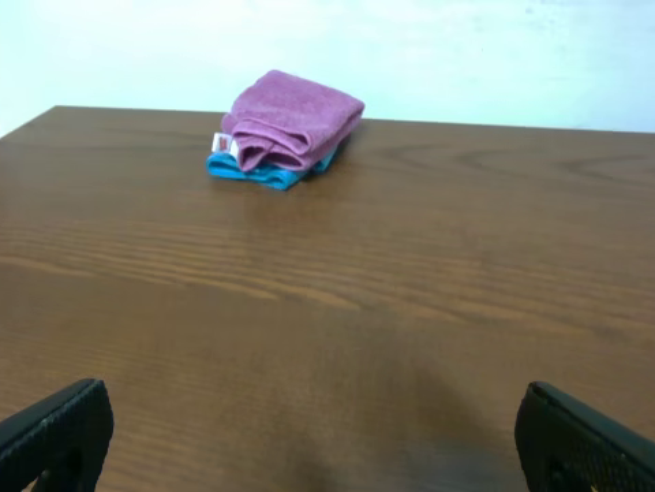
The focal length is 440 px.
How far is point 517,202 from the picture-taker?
0.437 metres

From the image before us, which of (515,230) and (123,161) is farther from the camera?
(123,161)

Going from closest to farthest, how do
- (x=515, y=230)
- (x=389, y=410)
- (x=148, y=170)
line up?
1. (x=389, y=410)
2. (x=515, y=230)
3. (x=148, y=170)

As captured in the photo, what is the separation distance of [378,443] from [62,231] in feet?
1.149

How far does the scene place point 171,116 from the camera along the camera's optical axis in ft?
2.073

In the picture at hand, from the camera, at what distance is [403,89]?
1.981 ft

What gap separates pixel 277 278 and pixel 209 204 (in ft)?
0.447

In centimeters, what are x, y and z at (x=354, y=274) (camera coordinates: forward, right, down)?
(36.1, 2.1, 2.3)

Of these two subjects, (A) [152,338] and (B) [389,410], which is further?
(A) [152,338]

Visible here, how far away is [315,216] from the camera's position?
426 millimetres

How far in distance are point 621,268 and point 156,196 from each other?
1.424 ft

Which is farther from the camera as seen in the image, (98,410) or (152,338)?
(152,338)

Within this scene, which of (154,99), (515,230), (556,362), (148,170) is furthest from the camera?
(154,99)

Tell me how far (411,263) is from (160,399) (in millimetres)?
215

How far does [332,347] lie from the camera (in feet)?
0.990

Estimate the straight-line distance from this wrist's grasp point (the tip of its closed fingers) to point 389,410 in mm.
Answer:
186

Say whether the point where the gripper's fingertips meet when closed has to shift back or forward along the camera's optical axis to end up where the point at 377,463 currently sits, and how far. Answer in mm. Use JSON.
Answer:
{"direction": "forward", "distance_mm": 144}

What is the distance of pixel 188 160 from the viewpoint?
522mm

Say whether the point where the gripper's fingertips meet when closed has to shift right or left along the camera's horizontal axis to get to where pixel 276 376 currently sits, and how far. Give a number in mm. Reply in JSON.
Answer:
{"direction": "left", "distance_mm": 28}

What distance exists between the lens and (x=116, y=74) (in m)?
0.658

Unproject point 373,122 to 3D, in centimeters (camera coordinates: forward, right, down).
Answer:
(59.8, 6.1, -16.6)

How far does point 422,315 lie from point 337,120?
24.3 centimetres

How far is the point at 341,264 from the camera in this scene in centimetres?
37.1

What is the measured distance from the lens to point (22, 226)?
0.422m

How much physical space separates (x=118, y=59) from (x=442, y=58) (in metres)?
0.465

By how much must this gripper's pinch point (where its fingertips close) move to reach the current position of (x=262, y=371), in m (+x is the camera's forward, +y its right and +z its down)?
(0.192, -0.038, 0.047)

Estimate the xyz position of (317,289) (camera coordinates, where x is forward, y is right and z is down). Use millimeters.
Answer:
(347, -8, 34)
